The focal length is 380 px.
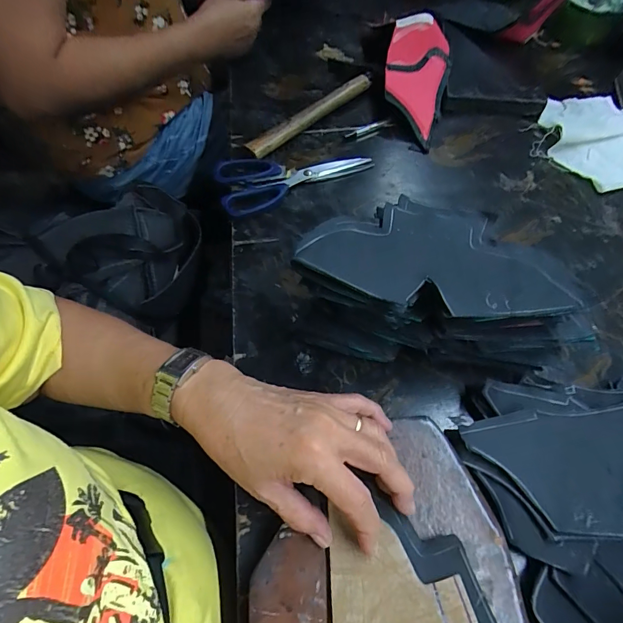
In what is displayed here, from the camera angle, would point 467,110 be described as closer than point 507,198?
No

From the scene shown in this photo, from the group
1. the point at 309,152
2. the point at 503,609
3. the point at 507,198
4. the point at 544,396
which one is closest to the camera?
the point at 503,609

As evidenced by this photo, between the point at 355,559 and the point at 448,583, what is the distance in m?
0.060

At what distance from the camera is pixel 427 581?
249 millimetres

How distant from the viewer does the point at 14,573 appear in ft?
0.530

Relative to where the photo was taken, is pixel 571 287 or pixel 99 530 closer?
pixel 99 530

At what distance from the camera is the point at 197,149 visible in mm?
670

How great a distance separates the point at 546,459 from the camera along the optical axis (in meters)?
0.278

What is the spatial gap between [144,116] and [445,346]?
62.7 cm

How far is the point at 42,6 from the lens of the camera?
1.474 ft

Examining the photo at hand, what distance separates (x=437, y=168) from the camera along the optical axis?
461mm

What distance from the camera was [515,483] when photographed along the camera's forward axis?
27.5cm

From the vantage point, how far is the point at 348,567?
25.5 centimetres

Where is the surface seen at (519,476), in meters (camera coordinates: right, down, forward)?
(0.150, 0.120, 0.277)

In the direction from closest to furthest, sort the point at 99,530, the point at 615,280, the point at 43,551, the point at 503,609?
the point at 43,551 → the point at 99,530 → the point at 503,609 → the point at 615,280

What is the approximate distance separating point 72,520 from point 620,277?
0.493m

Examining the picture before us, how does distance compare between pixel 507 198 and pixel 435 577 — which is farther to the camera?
pixel 507 198

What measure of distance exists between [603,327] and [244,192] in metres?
0.396

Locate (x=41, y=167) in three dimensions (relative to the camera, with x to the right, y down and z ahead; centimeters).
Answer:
(-94.0, -50.1, 133.1)

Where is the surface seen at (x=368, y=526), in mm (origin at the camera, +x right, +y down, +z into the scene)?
(35, 133, 237)

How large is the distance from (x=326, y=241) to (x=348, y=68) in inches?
15.99

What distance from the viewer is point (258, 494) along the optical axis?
248mm

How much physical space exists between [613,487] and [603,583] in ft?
0.223
